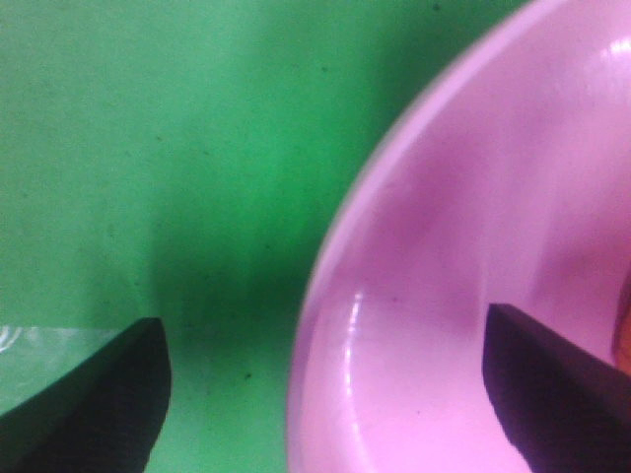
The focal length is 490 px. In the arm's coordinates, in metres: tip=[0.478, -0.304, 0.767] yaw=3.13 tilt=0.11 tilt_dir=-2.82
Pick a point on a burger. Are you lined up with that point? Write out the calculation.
Burger: pixel (623, 330)
Where the gripper would land: (312, 329)
Offset right in the image ≈ 0.087 m
Offset up in the image ≈ -0.005 m
Image right, in the arm's axes = (cos(yaw), sin(yaw)) = (cos(3.13), sin(3.13)) = (-1.000, 0.012)
Image up, in the arm's axes = (-sin(yaw), cos(yaw)) = (-0.012, -1.000)
Move = offset right × image right + offset up × image up = 0.087 × (-1.000, 0.012) + (-0.005) × (-0.012, -1.000) = (-0.087, 0.006) m
Target = tip + move = (0.478, -0.304) + (-0.087, 0.006) = (0.391, -0.298) m
Length of the move = √((-0.087)² + 0.006²) = 0.087 m
Lined up (within 0.02 m)? 0.087 ≥ 0.02, so no
